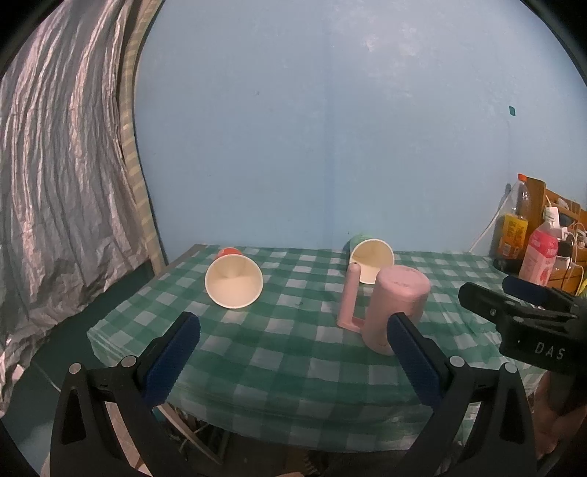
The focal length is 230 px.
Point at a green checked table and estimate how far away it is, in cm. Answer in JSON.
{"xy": [294, 349], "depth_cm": 26.1}
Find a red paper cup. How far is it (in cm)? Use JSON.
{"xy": [235, 281], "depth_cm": 35.7}
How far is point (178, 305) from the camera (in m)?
0.332
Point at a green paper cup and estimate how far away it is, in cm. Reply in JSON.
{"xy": [371, 253], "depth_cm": 41.8}
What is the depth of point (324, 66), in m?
0.393
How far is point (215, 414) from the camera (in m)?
0.171
